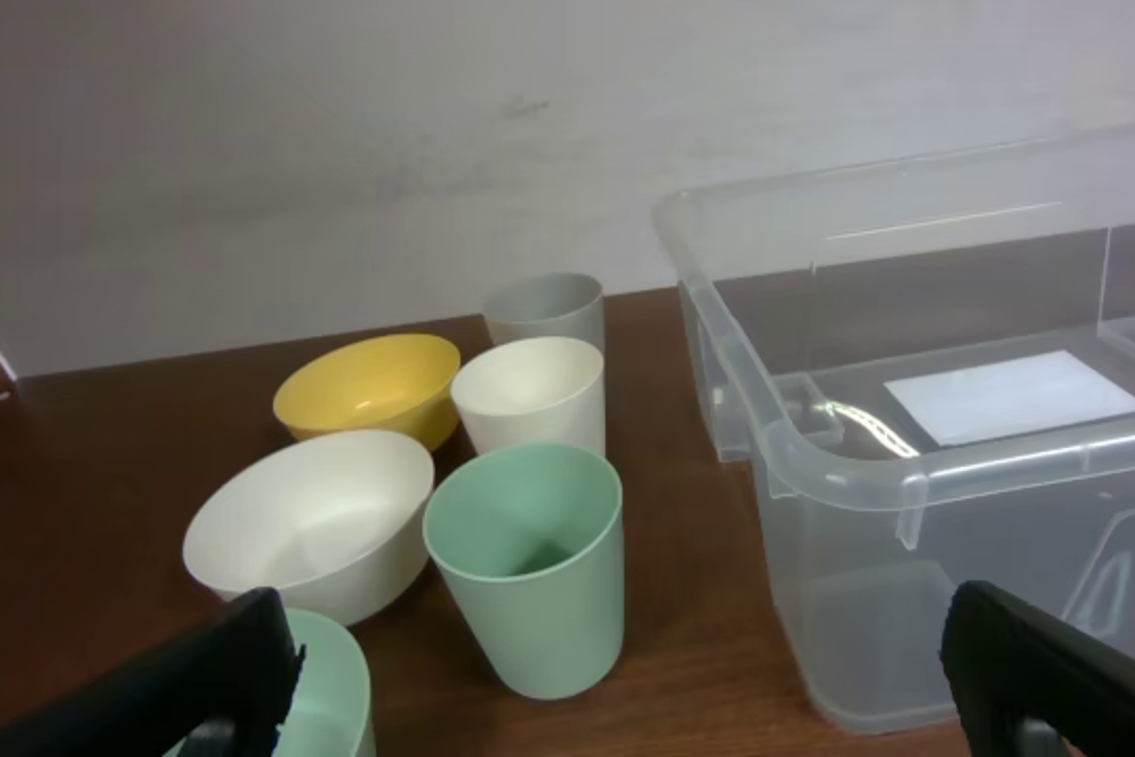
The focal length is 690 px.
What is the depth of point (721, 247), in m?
0.405
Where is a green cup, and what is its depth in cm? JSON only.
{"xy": [524, 528], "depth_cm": 29.7}
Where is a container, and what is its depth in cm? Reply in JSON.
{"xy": [1024, 297], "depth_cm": 44.3}
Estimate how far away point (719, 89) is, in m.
0.538
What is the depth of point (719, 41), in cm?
52.1
